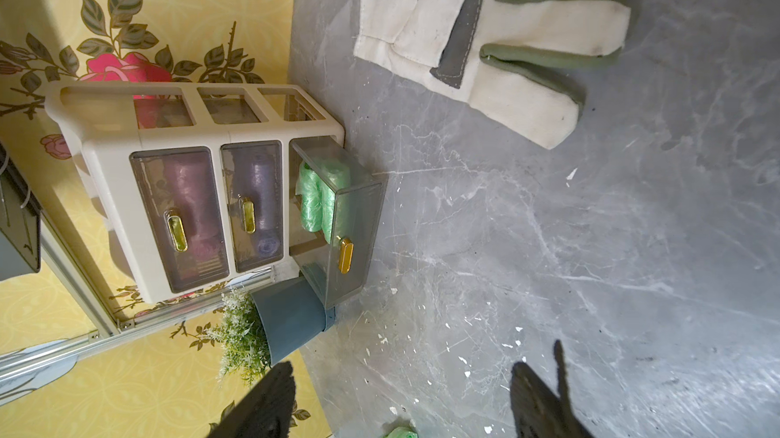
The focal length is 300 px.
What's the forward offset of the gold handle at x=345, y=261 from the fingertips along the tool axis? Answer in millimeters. Around 242mm.
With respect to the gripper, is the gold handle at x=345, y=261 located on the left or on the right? Left.
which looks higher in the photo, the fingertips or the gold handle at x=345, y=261 The gold handle at x=345, y=261.
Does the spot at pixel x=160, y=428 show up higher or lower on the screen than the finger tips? Lower.
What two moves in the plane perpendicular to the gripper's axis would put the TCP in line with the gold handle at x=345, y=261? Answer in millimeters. Left 63mm, down 133mm.
